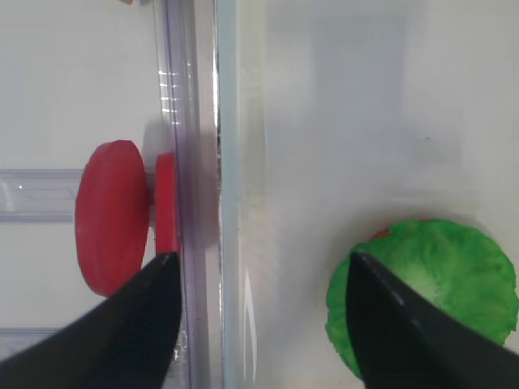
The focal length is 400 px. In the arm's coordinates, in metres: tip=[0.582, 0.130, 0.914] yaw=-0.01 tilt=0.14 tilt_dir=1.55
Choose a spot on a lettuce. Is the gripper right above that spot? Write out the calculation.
Lettuce: at (430, 283)
Where the gripper would land: (259, 174)
Error right in the image ≈ 0.103 m
Error up in the image ≈ -0.064 m
Image right, in the arm's axes = (cos(yaw), sin(yaw)) = (cos(-0.01), sin(-0.01)) = (1.000, -0.010)
Image up, in the arm's axes = (-sin(yaw), cos(yaw)) = (0.010, 1.000)
Move = error right × image right + error up × image up = 0.103 × (1.000, -0.010) + (-0.064) × (0.010, 1.000) = (0.102, -0.065) m
Target = tip + move = (0.582, 0.130) + (0.102, -0.065) = (0.684, 0.065) m
Length of the move = √(0.102² + (-0.065)²) = 0.121 m
Lined up (within 0.02 m)? 0.121 ≥ 0.02, so no
